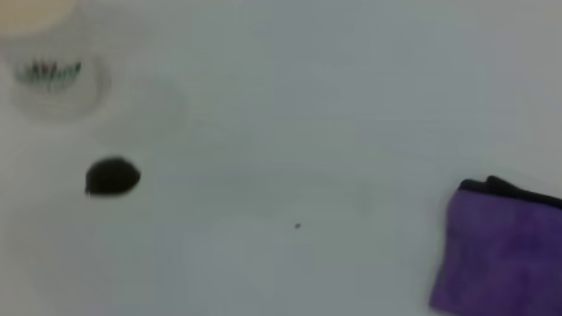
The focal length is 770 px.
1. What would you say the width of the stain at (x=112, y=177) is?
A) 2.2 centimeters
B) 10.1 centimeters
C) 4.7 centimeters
C)
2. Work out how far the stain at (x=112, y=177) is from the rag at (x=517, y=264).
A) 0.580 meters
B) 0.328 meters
B)
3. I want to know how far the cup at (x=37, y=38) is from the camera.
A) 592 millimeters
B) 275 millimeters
A)
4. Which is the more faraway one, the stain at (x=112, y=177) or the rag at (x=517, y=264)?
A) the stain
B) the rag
A)
